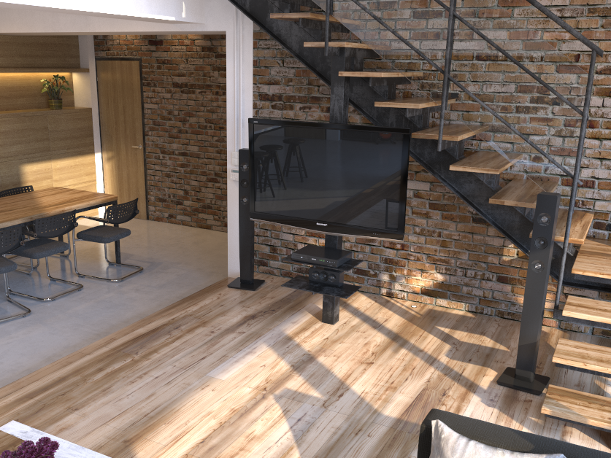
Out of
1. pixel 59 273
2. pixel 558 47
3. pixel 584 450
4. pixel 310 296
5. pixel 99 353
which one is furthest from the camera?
pixel 59 273

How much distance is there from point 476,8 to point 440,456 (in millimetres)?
2629

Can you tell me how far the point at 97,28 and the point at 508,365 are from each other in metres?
4.87

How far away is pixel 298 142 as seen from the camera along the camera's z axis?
4538mm

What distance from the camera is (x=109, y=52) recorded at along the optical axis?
337 inches

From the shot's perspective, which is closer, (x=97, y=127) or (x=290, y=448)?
(x=290, y=448)

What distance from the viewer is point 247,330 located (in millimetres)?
4734

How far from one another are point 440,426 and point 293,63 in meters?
3.79

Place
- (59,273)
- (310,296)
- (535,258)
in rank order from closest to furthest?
(535,258)
(310,296)
(59,273)

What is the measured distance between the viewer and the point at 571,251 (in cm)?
432

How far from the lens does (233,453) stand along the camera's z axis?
3.21 metres

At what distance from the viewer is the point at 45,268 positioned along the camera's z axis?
6685 mm

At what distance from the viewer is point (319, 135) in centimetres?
445

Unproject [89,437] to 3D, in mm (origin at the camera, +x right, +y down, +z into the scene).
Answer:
(-1129, 1092, 3301)

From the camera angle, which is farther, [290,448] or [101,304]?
[101,304]

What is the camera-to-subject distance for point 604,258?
418 centimetres

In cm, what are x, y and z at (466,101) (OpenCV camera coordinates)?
(96, -76, 397)

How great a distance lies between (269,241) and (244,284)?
0.50 meters

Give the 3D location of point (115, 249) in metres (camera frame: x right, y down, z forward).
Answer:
(-2.02, 0.21, 6.83)

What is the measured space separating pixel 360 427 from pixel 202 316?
1.89 m

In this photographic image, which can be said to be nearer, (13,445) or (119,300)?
(13,445)

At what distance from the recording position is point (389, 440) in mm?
3375

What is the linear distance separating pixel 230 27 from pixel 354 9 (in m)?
1.84
